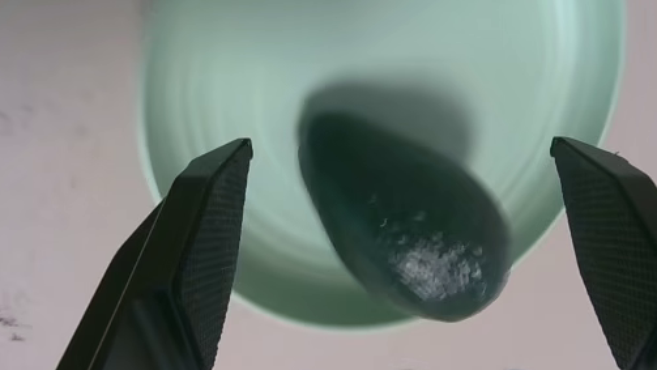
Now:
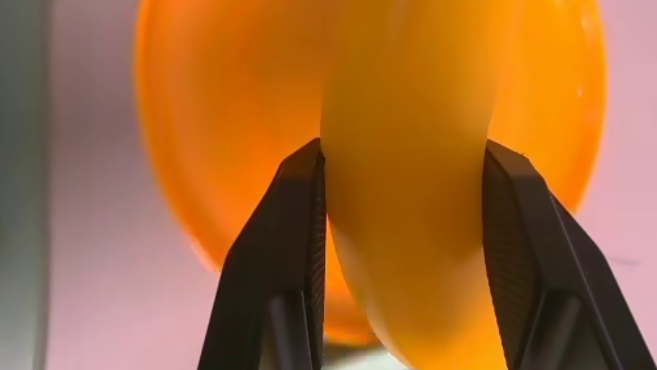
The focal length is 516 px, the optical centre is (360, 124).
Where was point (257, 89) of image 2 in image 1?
out of view
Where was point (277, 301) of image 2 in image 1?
on the gripper
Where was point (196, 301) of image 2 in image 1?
out of view
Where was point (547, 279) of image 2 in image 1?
on the gripper
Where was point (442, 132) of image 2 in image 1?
out of view
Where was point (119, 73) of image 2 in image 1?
out of view
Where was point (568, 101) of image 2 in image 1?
out of view
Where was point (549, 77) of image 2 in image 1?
out of view
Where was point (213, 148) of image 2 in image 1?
out of view
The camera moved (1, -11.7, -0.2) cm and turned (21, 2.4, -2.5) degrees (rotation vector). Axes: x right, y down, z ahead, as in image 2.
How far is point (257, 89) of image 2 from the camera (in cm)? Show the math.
In image 1: out of view, so can't triangulate
Depth ≈ 17.8 cm
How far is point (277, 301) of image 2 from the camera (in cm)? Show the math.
In image 1: it moves with the camera, so can't triangulate
Depth ≈ 7.7 cm
